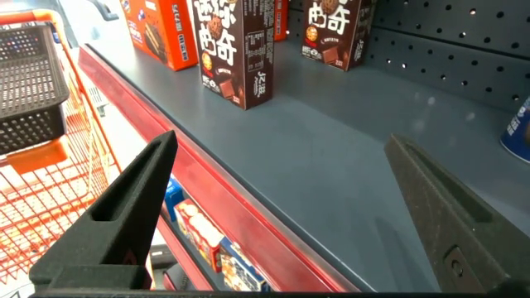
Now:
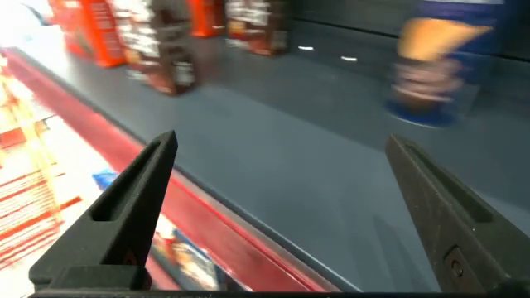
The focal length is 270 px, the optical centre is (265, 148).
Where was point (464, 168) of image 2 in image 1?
out of view
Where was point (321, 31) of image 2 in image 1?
[406, 43]
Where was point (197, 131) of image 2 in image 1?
[271, 149]
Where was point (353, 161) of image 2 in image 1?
hidden
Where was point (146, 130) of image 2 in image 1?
[216, 143]
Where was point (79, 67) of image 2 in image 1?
[146, 68]
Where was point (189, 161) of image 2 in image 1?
[265, 186]
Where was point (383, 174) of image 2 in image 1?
hidden
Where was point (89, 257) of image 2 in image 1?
on the gripper
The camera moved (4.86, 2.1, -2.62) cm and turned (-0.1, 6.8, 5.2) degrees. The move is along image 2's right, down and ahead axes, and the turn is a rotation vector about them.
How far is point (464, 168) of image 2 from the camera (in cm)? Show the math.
Match in image 1: out of view, so can't triangulate
Depth by eye ≈ 27.1 cm
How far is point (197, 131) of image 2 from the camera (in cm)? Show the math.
Match in image 1: (271, 149)
Lens distortion: small
Without the rotation = (271, 149) rotated by (0.1, -6.8, -5.2) degrees = (239, 149)
Shift in x = 239 − 197 = 42 px
Pixels from centre = 239 − 265 = -26 px
Depth = (focal length × move right − pixels from centre × move ahead) / shift = (270 × 4.86 − (-26) × (-2.62)) / 42 = (1312.2 − 68.12) / 42 = 1244.08 / 42 = 29.6 cm
